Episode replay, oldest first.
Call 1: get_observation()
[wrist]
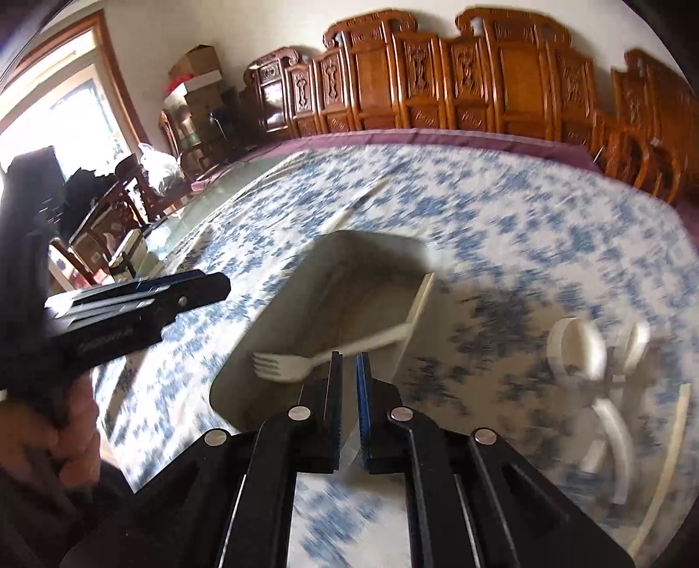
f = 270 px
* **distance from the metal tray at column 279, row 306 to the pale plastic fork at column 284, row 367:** 54 mm.
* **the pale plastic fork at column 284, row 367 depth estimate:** 218 mm.
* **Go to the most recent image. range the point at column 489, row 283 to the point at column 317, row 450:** 244 mm.
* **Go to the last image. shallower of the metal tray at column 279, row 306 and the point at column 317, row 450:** The point at column 317, row 450.
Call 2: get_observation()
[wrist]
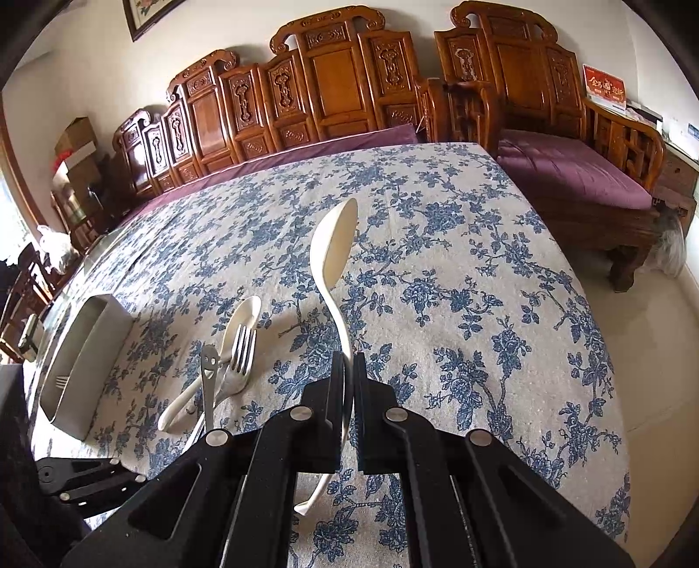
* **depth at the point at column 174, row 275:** 345 mm.
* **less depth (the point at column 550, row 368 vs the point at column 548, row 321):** The point at column 550, row 368.
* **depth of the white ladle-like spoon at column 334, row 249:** 141 mm.
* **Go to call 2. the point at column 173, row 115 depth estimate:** 1049 mm.
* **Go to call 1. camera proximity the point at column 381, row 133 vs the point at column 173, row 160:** The point at column 381, row 133.
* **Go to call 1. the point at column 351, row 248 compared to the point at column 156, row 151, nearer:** The point at column 351, row 248.
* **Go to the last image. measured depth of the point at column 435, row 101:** 458 mm.
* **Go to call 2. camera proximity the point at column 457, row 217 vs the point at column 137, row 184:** The point at column 457, row 217.
